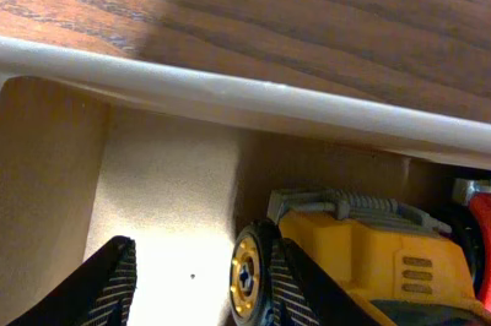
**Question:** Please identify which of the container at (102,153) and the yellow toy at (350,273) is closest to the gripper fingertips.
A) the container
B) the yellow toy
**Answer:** B

